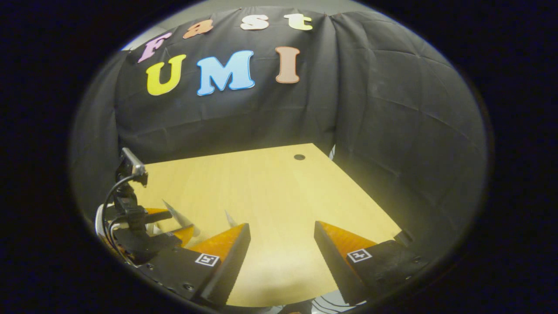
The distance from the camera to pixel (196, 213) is 34.9 centimeters.
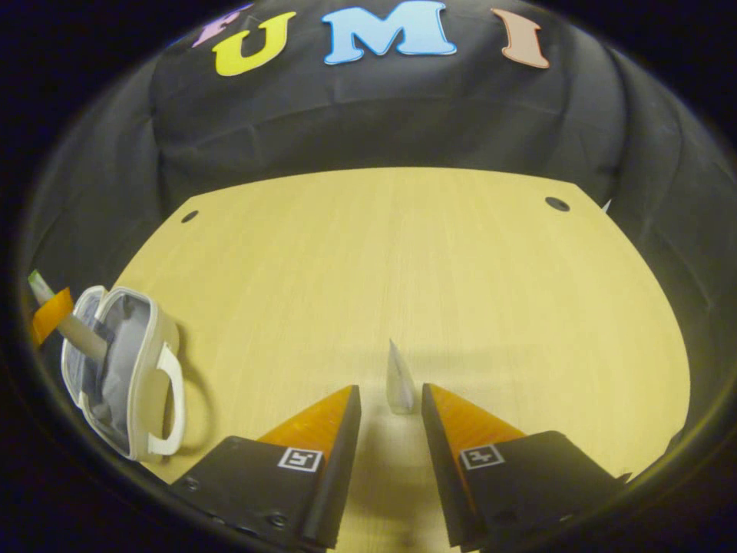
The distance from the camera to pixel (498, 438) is 7.3 centimeters.
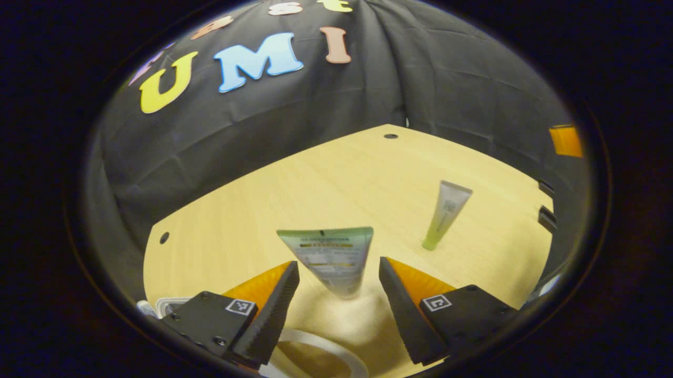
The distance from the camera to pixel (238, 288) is 8.2 centimeters.
